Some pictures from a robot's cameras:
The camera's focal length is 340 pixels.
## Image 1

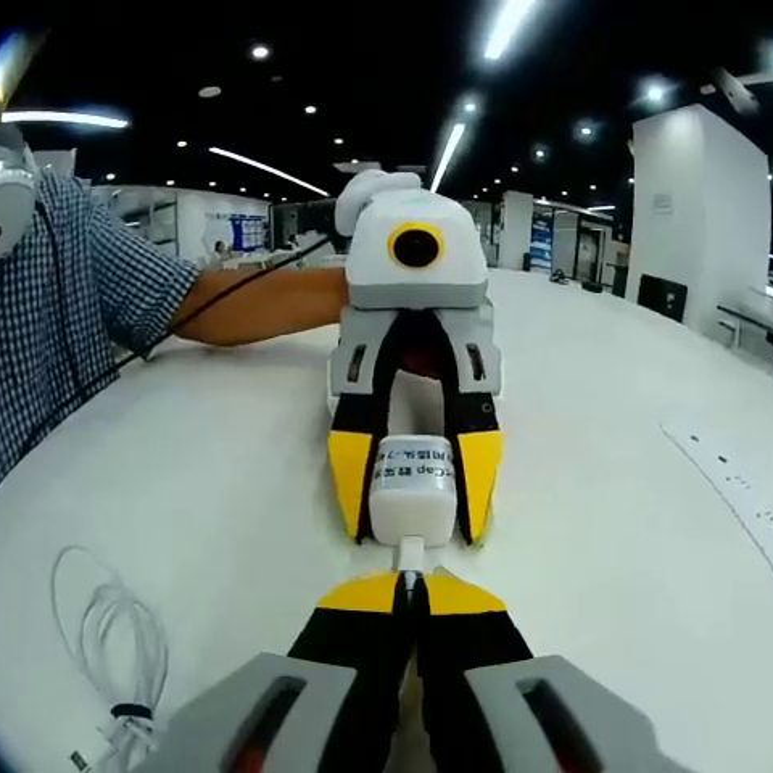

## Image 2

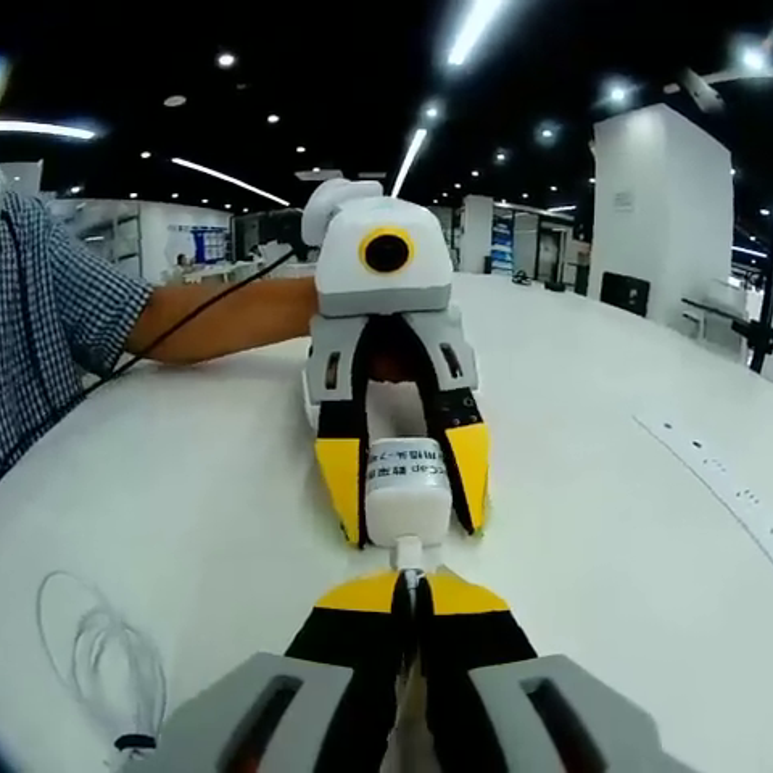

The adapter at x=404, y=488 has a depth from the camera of 13.2cm.
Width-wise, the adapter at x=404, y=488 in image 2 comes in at 3.3cm.
